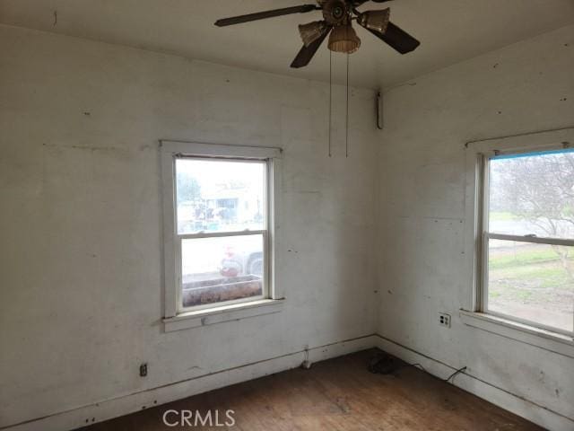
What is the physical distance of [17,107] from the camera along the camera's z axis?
2389 millimetres

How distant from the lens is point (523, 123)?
2.64 metres

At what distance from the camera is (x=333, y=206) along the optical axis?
3662 mm

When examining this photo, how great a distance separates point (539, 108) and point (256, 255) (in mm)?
2451

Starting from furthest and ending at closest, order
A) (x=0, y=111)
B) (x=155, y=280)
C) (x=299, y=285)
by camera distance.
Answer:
(x=299, y=285) > (x=155, y=280) > (x=0, y=111)

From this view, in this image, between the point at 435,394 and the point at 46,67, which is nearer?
the point at 46,67

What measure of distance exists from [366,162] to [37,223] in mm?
2938

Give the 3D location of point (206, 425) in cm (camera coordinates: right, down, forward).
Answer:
(-58, 151, 263)

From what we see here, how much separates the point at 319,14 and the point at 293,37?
0.44 meters

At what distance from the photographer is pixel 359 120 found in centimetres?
378

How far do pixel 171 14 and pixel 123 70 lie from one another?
2.26ft

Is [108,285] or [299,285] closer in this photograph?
[108,285]

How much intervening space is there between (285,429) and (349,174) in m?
2.35

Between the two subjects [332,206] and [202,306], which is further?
[332,206]

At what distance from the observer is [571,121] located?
238 centimetres

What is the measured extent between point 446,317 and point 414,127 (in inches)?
69.5

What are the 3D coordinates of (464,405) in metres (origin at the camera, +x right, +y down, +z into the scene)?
(1.38, 1.48, 2.84)

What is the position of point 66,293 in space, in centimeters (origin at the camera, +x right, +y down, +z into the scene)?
(-153, 54, 255)

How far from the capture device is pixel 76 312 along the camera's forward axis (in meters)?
2.58

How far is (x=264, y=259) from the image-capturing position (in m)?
3.35

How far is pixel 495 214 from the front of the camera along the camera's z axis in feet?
9.53

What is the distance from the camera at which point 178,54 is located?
2.84 meters

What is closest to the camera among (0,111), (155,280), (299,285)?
(0,111)
